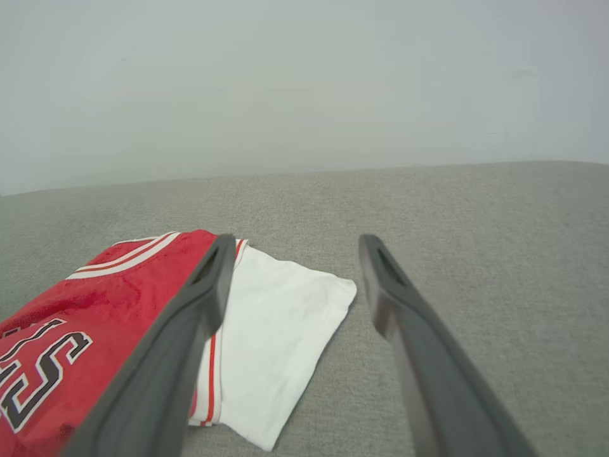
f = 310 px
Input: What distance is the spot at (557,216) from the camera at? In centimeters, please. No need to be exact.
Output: 31
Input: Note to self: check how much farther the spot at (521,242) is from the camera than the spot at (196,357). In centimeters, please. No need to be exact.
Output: 22
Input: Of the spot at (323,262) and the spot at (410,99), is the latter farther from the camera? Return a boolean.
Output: True
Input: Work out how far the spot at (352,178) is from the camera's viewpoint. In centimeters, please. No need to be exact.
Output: 42
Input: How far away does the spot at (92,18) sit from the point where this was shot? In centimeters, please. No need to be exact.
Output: 48
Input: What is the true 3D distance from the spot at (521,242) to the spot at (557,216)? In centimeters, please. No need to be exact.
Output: 6
